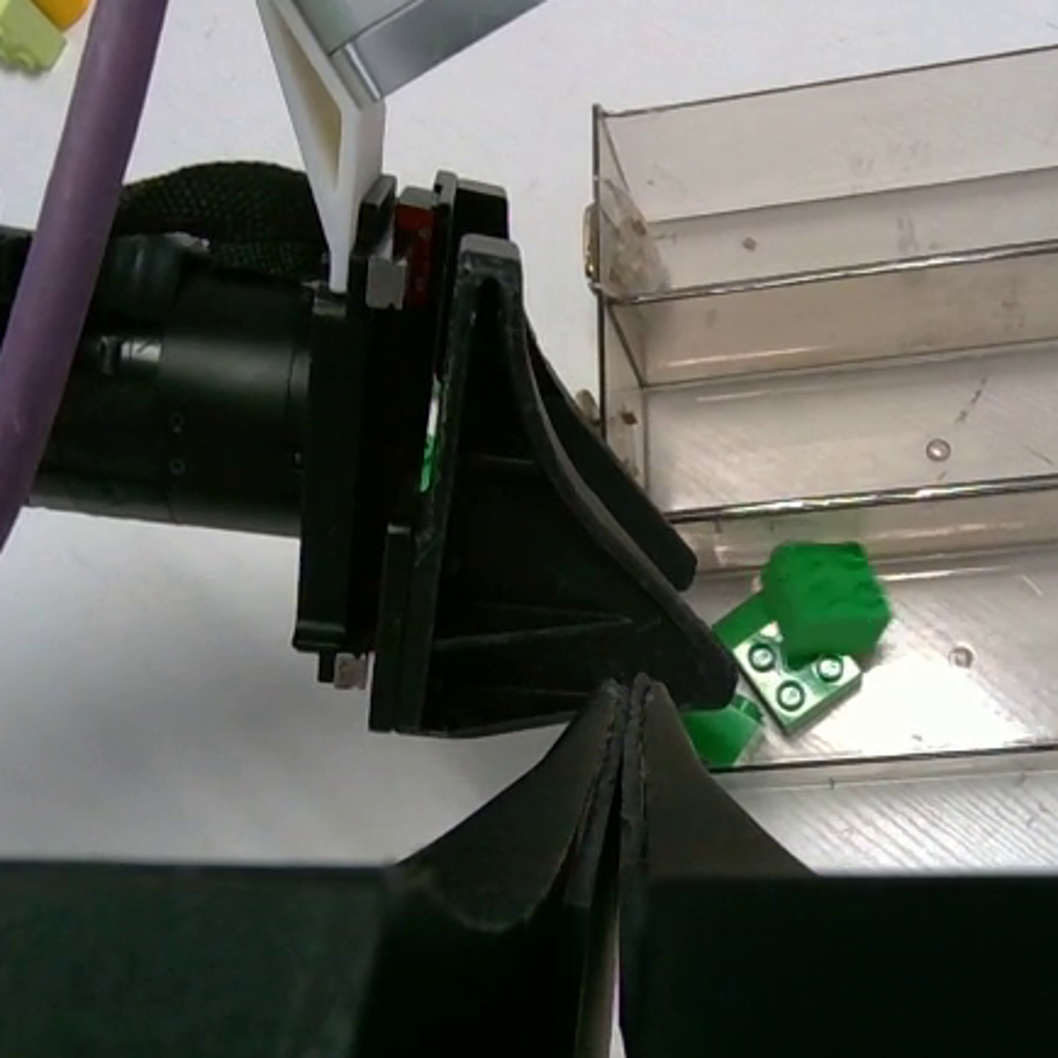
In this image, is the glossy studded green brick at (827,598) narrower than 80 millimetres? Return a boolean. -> True
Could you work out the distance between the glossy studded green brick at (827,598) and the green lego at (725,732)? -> Roughly 53 millimetres.
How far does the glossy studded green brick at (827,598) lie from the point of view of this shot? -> Roughly 302 millimetres.
